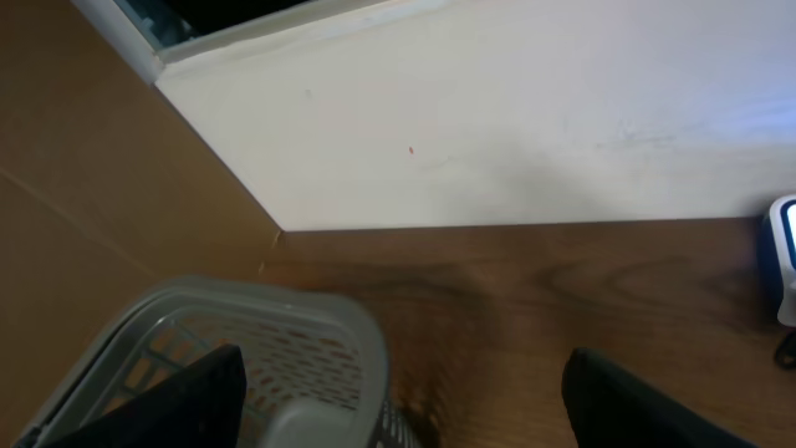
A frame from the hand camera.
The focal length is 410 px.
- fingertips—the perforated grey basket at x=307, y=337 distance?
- ~27 cm.
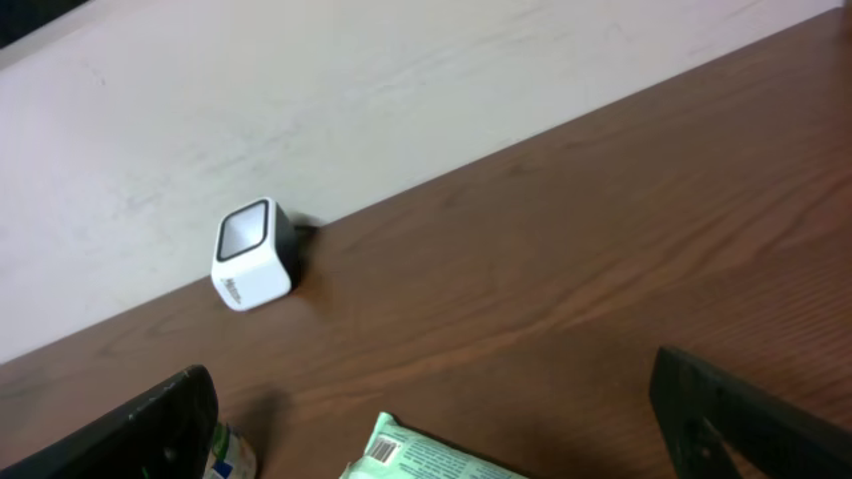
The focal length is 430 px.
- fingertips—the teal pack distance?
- ~18 cm.
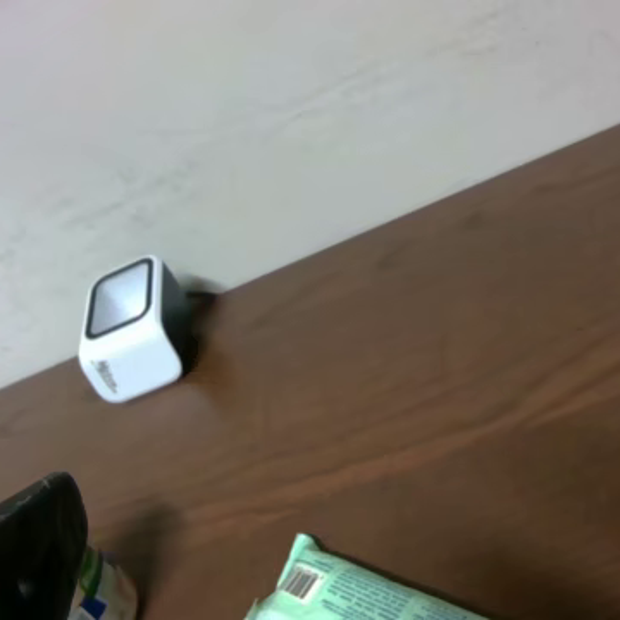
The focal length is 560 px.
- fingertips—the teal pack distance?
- ~18 cm.
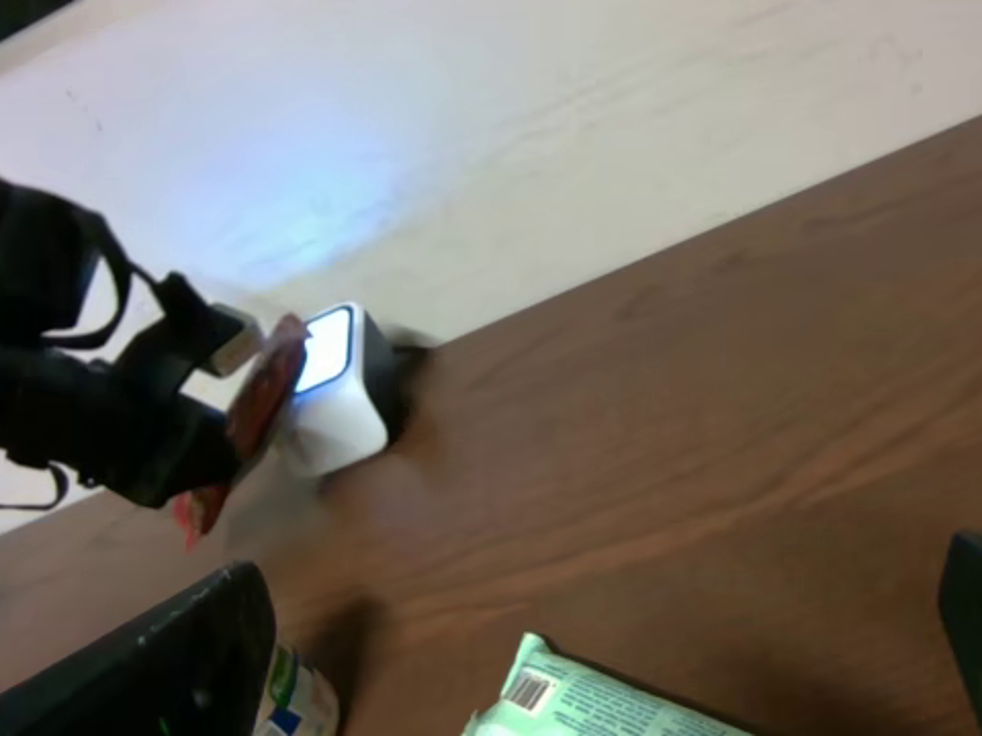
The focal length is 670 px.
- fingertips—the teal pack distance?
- ~18 cm.
